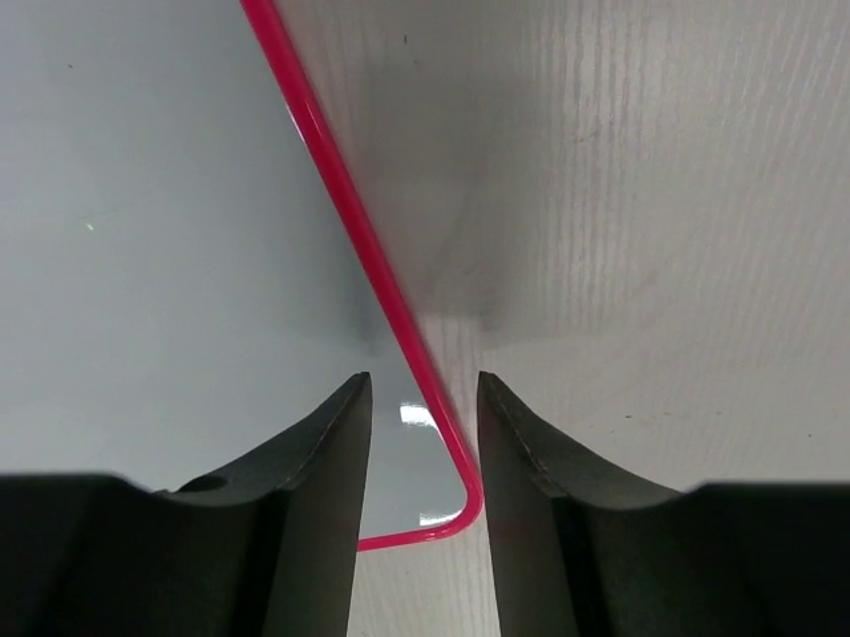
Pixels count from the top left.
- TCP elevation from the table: 19 millimetres
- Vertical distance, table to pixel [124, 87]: 0 millimetres
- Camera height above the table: 137 millimetres
